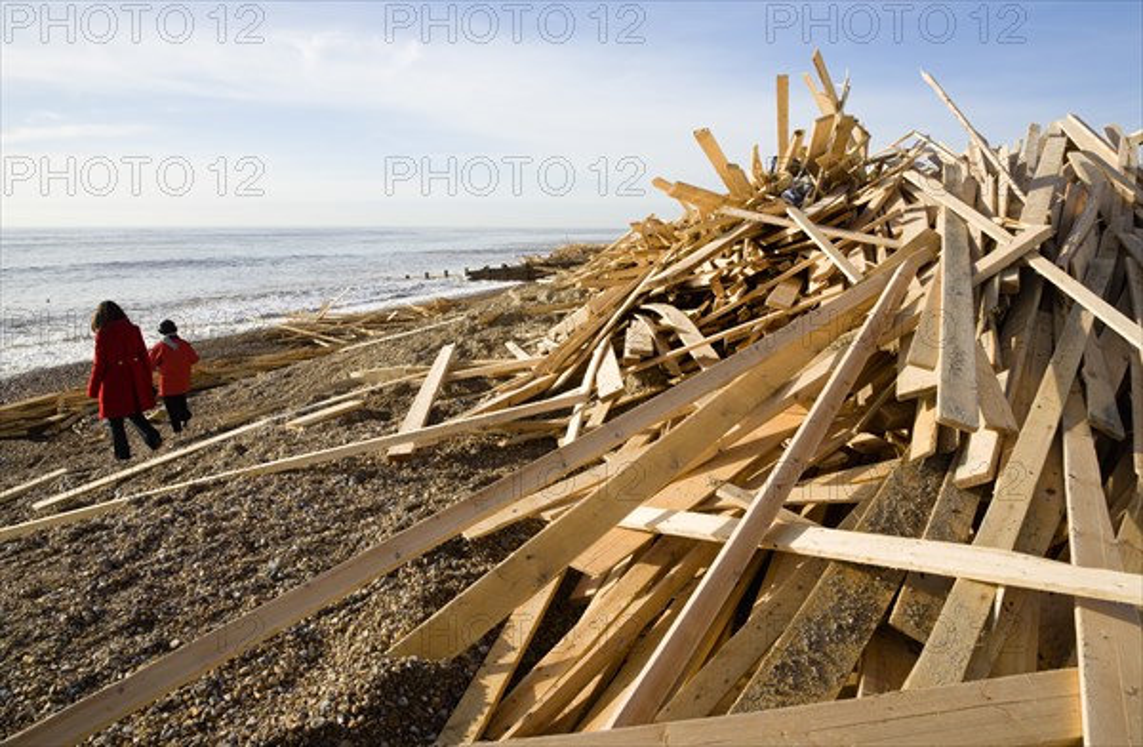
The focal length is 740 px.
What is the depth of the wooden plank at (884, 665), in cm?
251.8
